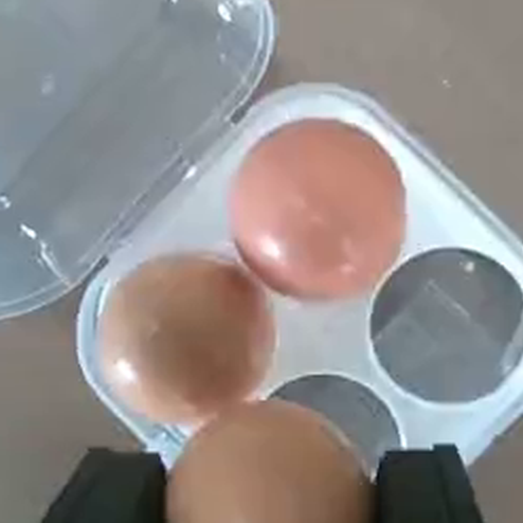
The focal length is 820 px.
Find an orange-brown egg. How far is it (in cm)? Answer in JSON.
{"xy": [185, 325], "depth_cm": 18.6}
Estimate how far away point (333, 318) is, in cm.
21.1
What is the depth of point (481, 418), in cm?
21.0
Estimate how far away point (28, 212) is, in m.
0.205
